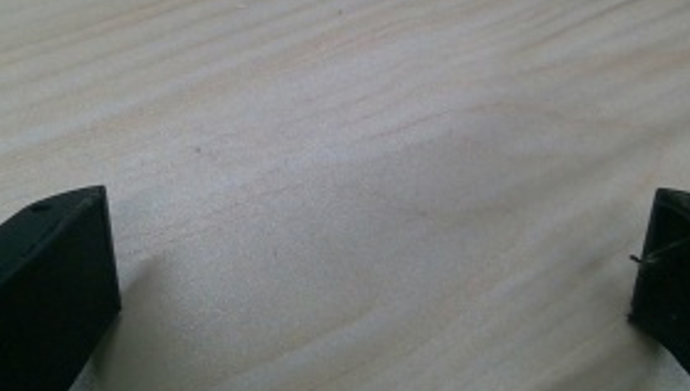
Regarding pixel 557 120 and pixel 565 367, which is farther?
pixel 557 120

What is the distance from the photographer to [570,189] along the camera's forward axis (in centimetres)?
10.8

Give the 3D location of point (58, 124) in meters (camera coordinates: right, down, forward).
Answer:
(-0.062, -0.015, 0.113)

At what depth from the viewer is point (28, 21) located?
0.410 feet

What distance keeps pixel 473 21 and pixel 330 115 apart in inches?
1.70

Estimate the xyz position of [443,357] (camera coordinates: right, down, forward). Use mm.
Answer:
(17, 28, 94)

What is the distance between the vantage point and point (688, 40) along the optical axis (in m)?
0.13

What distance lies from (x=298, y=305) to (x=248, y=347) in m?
0.01

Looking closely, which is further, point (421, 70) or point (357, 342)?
point (421, 70)

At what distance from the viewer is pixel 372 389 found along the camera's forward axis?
0.300 feet

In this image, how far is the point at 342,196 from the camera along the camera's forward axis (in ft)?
0.35

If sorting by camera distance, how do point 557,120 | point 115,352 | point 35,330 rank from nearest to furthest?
point 35,330 → point 115,352 → point 557,120

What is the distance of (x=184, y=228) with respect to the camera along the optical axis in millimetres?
103

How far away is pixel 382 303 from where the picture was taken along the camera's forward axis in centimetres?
9.8

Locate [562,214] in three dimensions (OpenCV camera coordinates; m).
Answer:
(0.042, 0.004, 0.106)

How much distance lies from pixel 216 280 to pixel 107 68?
5.8cm

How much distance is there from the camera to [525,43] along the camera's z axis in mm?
124

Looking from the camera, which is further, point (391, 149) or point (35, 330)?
point (391, 149)

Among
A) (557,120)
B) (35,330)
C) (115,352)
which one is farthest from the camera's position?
(557,120)

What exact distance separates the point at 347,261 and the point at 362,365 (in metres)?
0.02

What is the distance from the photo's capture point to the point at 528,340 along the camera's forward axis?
95 mm
